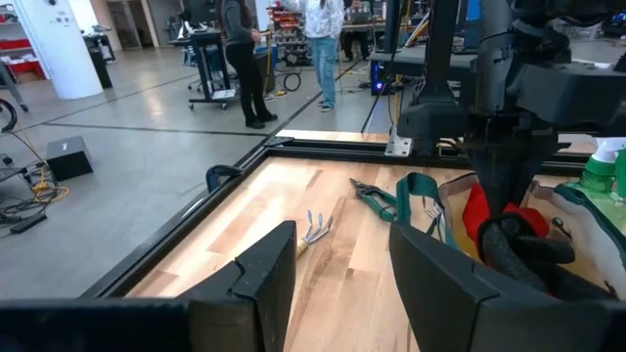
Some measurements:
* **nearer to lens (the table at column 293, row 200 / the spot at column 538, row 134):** the spot at column 538, row 134
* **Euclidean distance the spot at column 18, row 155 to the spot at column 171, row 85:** 2.72 meters
